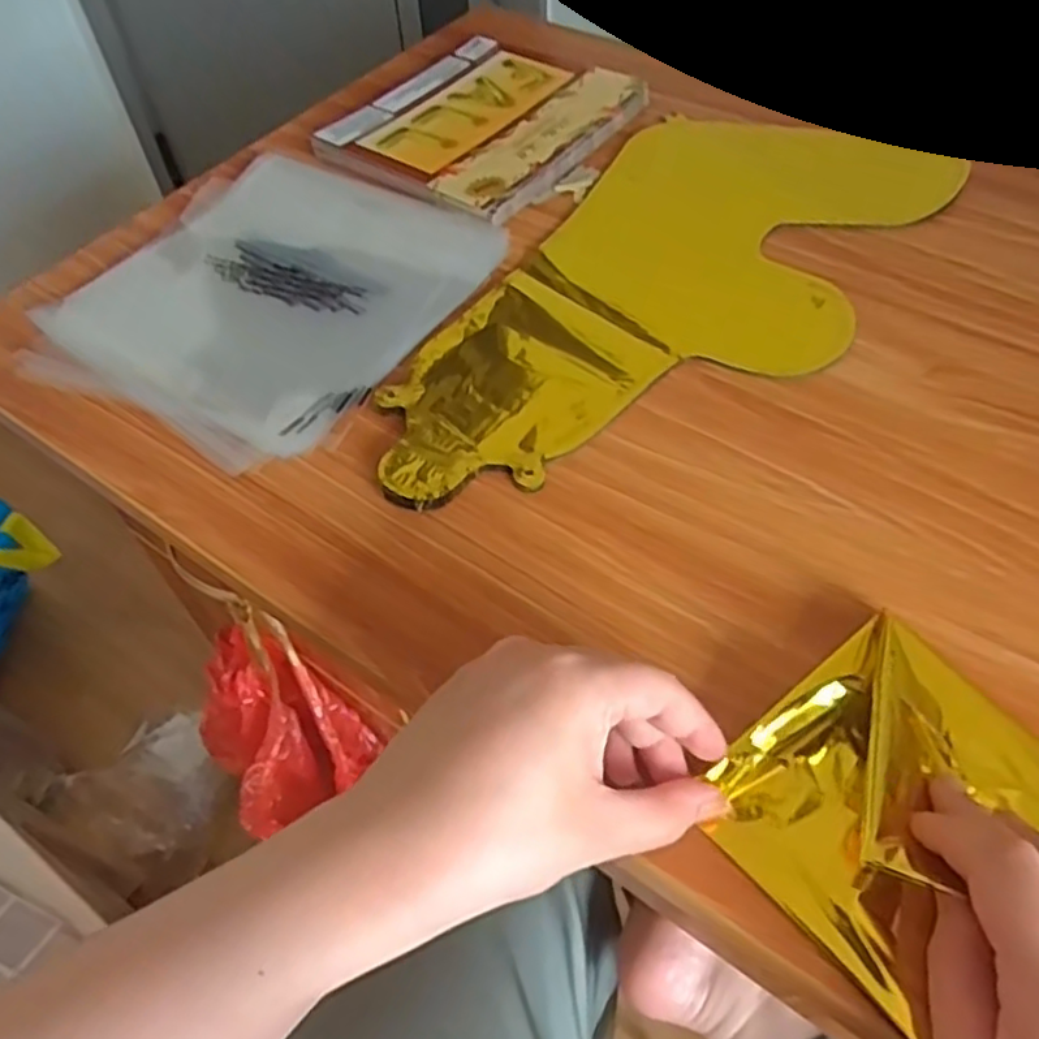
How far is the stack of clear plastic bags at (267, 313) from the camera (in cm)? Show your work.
Edges: (26, 368), (505, 238)
True size ≈ 29.7 cm
Apparent size = √((505 - 26)² + (368 - 238)²) = 496 px
Focal length ≈ 820 px
Depth = focal length × true size / apparent size = 820 × 29.7 / 496 = 49.1 cm
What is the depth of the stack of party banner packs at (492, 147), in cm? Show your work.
Edges: (313, 147), (647, 90)
True size ≈ 24.6 cm
Apparent size = √((647 - 313)² + (147 - 90)²) = 339 px
Depth = focal length × true size / apparent size = 820 × 24.6 / 339 = 59.5 cm
